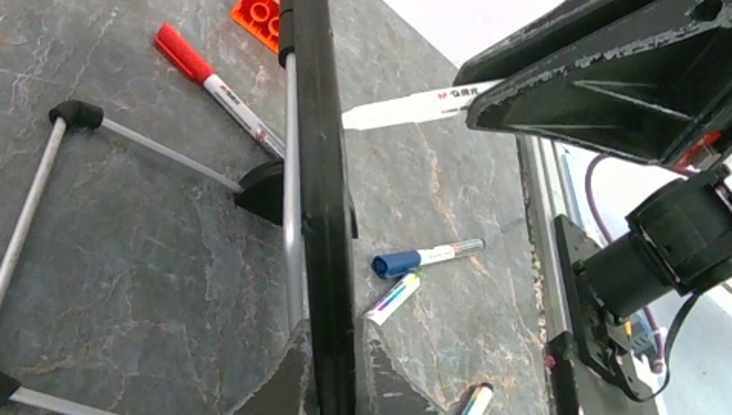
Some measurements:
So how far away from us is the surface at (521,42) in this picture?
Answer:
Roughly 24 centimeters
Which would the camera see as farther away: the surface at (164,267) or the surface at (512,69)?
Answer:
The surface at (164,267)
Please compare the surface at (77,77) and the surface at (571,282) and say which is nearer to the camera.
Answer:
The surface at (77,77)
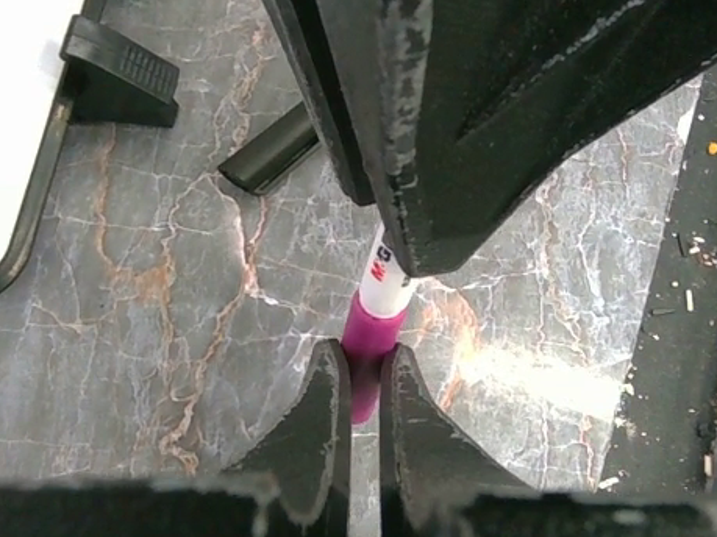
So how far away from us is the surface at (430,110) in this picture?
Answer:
Roughly 7 centimeters
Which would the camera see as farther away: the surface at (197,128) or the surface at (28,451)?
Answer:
The surface at (197,128)
